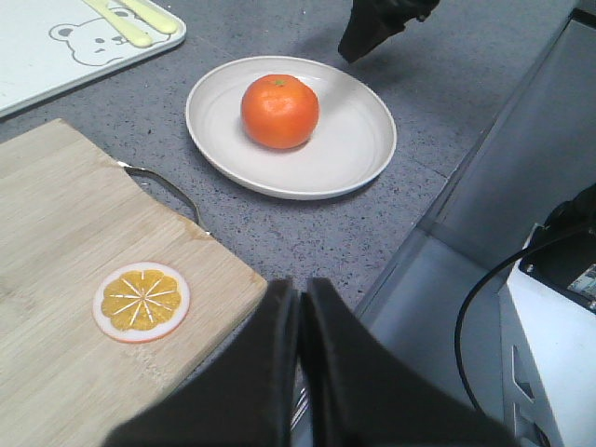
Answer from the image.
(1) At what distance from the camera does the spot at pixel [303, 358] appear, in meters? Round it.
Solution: 0.11 m
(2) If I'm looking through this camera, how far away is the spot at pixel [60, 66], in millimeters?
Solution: 460 mm
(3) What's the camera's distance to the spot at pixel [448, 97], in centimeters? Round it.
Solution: 54 cm
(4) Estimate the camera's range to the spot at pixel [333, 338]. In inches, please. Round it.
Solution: 3 in
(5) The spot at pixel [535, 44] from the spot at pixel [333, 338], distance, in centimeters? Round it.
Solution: 70 cm
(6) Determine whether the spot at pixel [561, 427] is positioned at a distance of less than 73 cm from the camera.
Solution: yes
